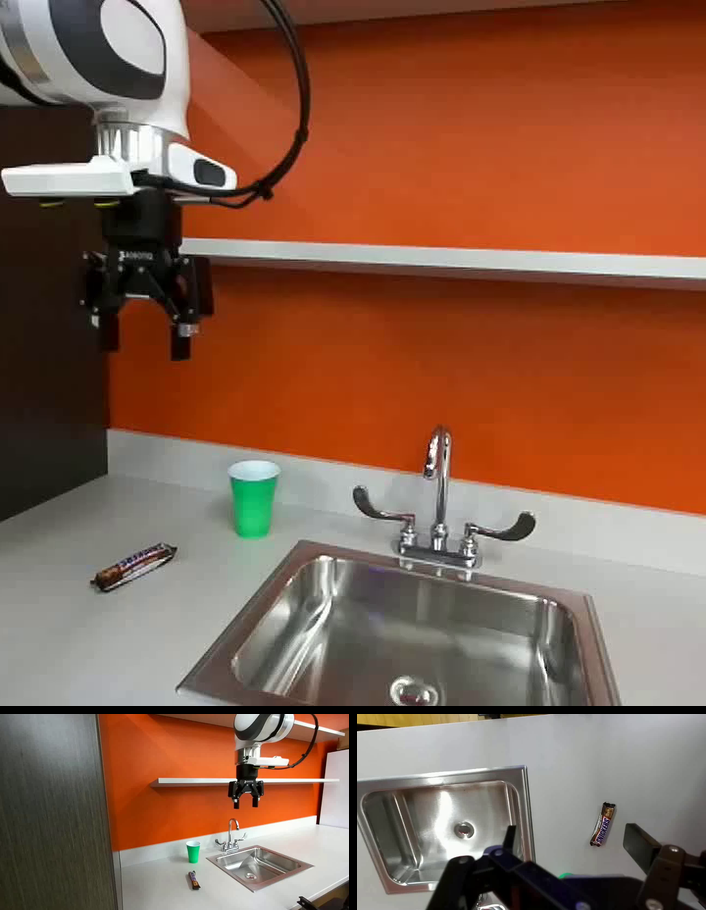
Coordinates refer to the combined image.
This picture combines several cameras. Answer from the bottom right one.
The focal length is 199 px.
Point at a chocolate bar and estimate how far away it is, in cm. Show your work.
Location: (603, 824)
Opposite edges: (596, 845), (610, 803)
Apparent span = √((610 - 596)² + (845 - 803)²) = 44 px
Physical span ≈ 12.2 cm
Depth = focal length · physical span / apparent span = 199 · 12.2 / 44 = 55.2 cm
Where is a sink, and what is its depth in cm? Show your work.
Location: (466, 778)
Opposite edges: (362, 838), (532, 822)
Apparent span = √((532 - 362)² + (838 - 822)²) = 171 px
Physical span ≈ 48.1 cm
Depth = focal length · physical span / apparent span = 199 · 48.1 / 171 = 56.0 cm
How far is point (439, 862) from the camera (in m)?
0.694
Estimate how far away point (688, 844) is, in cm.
58.0
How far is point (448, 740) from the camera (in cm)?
48.6
